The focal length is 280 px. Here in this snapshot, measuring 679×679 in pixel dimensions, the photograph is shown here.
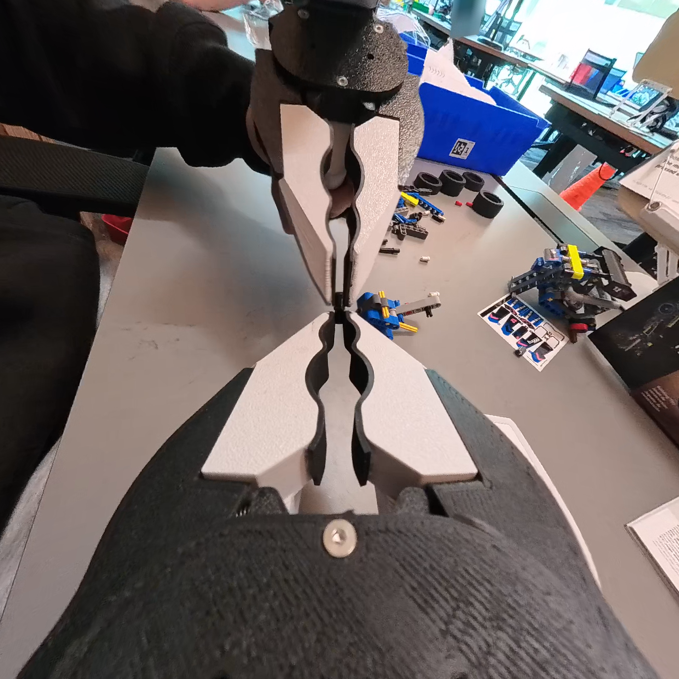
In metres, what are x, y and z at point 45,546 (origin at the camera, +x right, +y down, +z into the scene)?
(-0.125, 0.088, 0.121)

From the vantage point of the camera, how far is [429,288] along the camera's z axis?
0.302 metres

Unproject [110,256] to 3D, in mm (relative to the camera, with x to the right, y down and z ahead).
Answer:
(-222, -81, 276)

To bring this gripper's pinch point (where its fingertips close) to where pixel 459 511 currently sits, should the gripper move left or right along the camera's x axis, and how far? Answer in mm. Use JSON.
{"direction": "right", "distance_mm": 24}

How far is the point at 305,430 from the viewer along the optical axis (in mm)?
73

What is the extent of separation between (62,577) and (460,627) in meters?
0.162

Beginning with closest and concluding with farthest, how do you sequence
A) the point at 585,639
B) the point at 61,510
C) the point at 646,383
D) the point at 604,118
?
the point at 585,639
the point at 61,510
the point at 646,383
the point at 604,118

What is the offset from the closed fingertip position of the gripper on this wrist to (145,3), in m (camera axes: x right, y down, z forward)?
(-0.384, -0.652, 0.413)

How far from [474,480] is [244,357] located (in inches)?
6.57

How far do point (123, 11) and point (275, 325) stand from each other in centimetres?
24.4

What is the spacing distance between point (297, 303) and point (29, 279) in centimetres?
17.5

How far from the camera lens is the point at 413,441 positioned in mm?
71

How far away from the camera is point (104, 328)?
18.4cm

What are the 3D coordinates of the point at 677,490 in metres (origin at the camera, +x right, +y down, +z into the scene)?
(0.272, 0.122, 0.229)

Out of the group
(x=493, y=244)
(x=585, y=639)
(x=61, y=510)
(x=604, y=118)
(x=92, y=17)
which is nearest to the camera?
(x=585, y=639)

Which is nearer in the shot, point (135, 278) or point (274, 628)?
point (274, 628)

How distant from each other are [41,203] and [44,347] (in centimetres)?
21.6

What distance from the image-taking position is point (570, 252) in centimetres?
30.1

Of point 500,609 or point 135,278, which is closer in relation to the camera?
point 500,609

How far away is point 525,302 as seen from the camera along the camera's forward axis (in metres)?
0.337

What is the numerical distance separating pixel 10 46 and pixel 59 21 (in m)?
0.039

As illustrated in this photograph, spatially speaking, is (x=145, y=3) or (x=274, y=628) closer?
(x=274, y=628)

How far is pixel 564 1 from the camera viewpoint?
12.581ft

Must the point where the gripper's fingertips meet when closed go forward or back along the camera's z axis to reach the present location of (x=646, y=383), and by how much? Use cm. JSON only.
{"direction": "forward", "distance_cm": 12.1}

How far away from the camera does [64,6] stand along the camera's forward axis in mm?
194

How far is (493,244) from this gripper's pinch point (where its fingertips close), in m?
0.354

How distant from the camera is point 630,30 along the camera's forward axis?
11.591 ft
